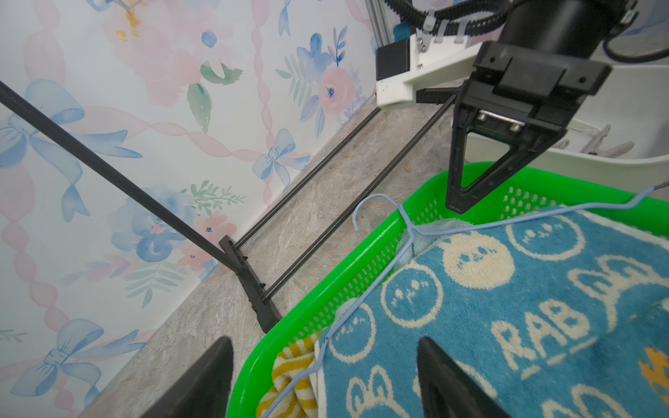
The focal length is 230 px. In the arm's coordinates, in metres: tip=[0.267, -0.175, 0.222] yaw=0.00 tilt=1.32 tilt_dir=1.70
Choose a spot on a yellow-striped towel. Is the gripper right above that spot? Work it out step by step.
Yellow-striped towel: at (296, 359)
Spot straight below the gripper: (399, 399)
Gap right in the image ≈ -0.100 m
Gap up in the image ≈ 0.042 m
Image right, in the arm's axes = (cos(yaw), sin(yaw)) = (cos(0.00), sin(0.00)) = (1.000, 0.000)
Image up, in the arm's axes = (-sin(yaw), cos(yaw)) = (0.000, 1.000)
Move = gap right × image right + gap up × image up = -0.100 × (1.000, 0.000) + 0.042 × (0.000, 1.000) = (-0.100, 0.042) m
Goal = tip + move = (0.267, -0.175) + (-0.100, 0.042) = (0.167, -0.133) m
Distance to move = √((-0.100)² + 0.042²) = 0.108 m
Lined up (within 0.02 m)? 0.108 ≥ 0.02, so no
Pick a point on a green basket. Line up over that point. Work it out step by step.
Green basket: at (535, 187)
Spot straight below the gripper: (399, 399)
Gap right in the image ≈ 0.162 m
Gap up in the image ≈ 0.145 m
Image right, in the arm's axes = (cos(yaw), sin(yaw)) = (cos(0.00), sin(0.00)) = (1.000, 0.000)
Image up, in the arm's axes = (-sin(yaw), cos(yaw)) = (0.000, 1.000)
Move = gap right × image right + gap up × image up = 0.162 × (1.000, 0.000) + 0.145 × (0.000, 1.000) = (0.162, 0.145) m
Goal = tip + move = (0.267, -0.175) + (0.162, 0.145) = (0.429, -0.030) m
Distance to move = √(0.162² + 0.145²) = 0.217 m
Lined up already (within 0.02 m)? 0.217 ≥ 0.02, so no
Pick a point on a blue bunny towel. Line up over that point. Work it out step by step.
Blue bunny towel: at (540, 299)
Spot straight below the gripper: (399, 399)
Gap right in the image ≈ 0.106 m
Gap up in the image ≈ 0.042 m
Image right, in the arm's axes = (cos(yaw), sin(yaw)) = (cos(0.00), sin(0.00)) = (1.000, 0.000)
Image up, in the arm's axes = (-sin(yaw), cos(yaw)) = (0.000, 1.000)
Move = gap right × image right + gap up × image up = 0.106 × (1.000, 0.000) + 0.042 × (0.000, 1.000) = (0.106, 0.042) m
Goal = tip + move = (0.267, -0.175) + (0.106, 0.042) = (0.373, -0.133) m
Distance to move = √(0.106² + 0.042²) = 0.114 m
Lined up already (within 0.02 m)? 0.114 ≥ 0.02, so no
